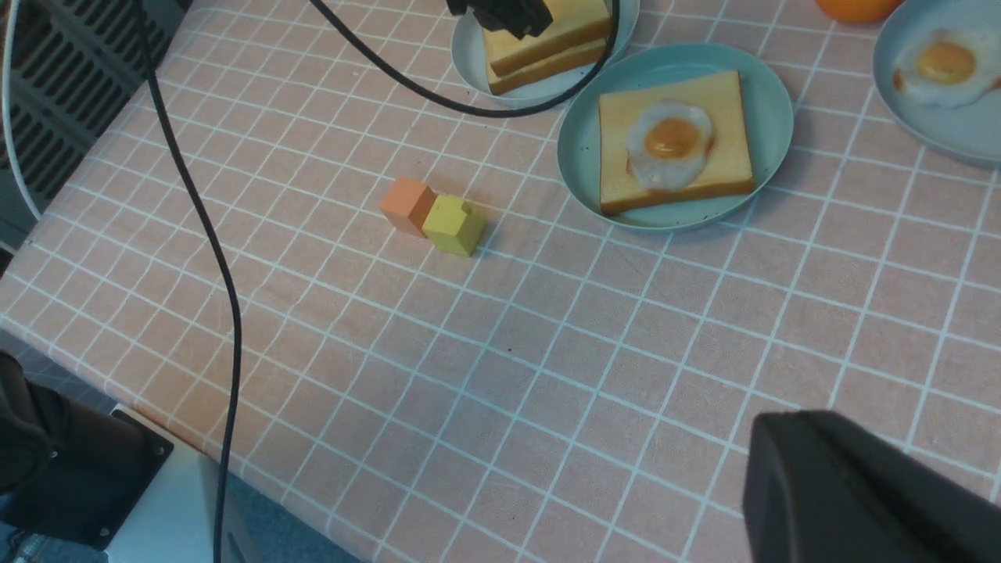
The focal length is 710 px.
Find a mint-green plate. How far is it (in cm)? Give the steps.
Position in the image: (672, 63)
Edge pixels: (559, 136), (791, 136)
Size in pixels = 791 - 559 = 232 px
Physical size ≈ 19.0 cm
Depth = focal length * physical size / size in pixels = 710 * 19.0 / 232 = 58.1 cm
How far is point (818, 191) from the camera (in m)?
0.543
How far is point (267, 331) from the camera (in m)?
0.643
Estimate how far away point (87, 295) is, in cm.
74.3
